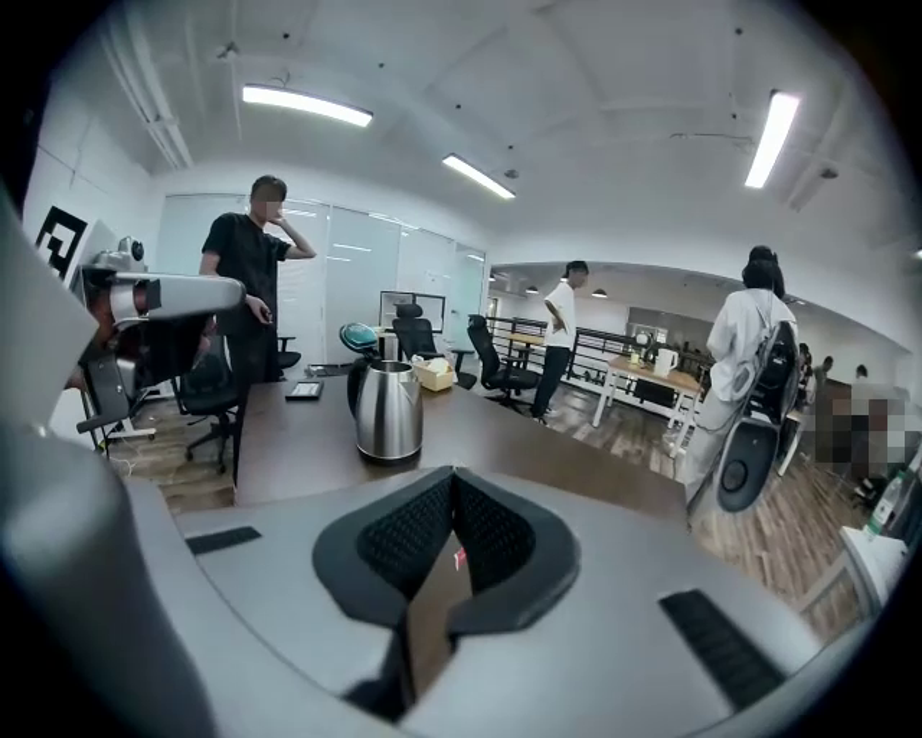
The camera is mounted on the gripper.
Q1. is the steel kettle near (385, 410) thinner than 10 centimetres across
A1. no

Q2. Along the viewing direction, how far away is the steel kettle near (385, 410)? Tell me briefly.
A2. Along the camera's viewing axis, the steel kettle near (385, 410) is 420 millimetres out.

